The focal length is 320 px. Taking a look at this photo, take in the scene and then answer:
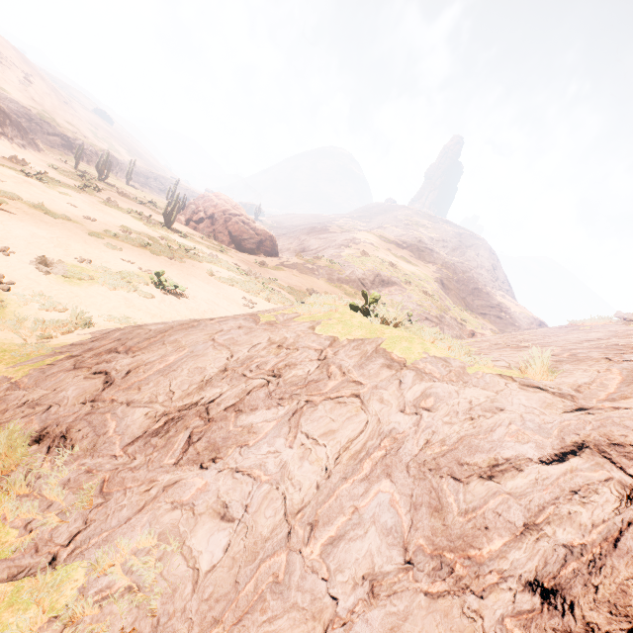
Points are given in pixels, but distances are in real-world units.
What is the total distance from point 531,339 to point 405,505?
19.1 feet

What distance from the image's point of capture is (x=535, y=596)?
198cm

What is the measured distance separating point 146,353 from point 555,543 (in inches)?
166

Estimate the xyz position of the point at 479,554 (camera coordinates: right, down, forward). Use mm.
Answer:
(1117, 1634, 2174)

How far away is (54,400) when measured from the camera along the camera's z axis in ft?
11.6

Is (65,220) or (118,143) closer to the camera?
(65,220)

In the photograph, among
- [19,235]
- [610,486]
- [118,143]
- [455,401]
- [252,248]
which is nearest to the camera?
[610,486]

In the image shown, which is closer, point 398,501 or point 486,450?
point 398,501

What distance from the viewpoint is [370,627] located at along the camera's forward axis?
6.61 feet

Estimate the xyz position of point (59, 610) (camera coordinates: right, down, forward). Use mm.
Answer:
(-1757, 2014, 2166)

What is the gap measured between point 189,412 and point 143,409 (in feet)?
1.71

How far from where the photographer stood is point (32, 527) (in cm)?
258

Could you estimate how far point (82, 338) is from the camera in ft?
17.4

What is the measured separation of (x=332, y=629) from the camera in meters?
2.03

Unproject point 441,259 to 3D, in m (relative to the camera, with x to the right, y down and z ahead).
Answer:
(24.26, -11.03, 61.38)

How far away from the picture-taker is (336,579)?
7.18 feet

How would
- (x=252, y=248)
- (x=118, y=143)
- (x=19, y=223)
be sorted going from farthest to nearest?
(x=118, y=143)
(x=252, y=248)
(x=19, y=223)

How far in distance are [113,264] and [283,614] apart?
12.0m

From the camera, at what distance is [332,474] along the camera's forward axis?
2605 mm

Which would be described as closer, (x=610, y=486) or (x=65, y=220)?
(x=610, y=486)

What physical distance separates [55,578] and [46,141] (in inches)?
2791

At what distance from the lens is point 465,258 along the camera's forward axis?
65875 millimetres

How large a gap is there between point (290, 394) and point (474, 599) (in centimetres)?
201
